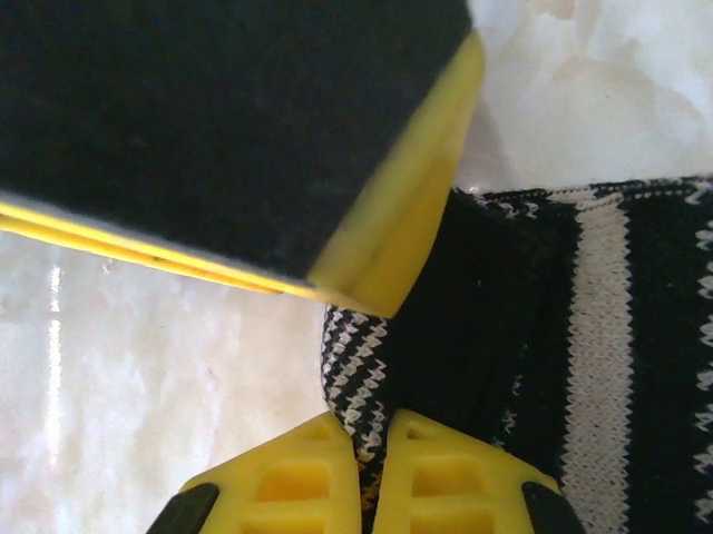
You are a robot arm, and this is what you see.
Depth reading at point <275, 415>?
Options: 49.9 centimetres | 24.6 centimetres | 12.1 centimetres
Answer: 12.1 centimetres
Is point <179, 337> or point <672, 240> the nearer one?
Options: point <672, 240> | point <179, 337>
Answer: point <672, 240>
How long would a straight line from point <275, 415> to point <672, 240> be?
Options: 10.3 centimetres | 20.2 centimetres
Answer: 10.3 centimetres
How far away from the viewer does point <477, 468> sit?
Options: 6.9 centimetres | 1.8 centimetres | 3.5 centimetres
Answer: 6.9 centimetres
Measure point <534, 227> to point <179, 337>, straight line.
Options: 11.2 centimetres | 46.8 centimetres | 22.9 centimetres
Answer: 11.2 centimetres
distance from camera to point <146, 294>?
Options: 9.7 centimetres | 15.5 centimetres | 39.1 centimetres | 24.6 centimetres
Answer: 15.5 centimetres
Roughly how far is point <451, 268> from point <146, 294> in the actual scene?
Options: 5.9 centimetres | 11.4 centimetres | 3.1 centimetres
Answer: 11.4 centimetres
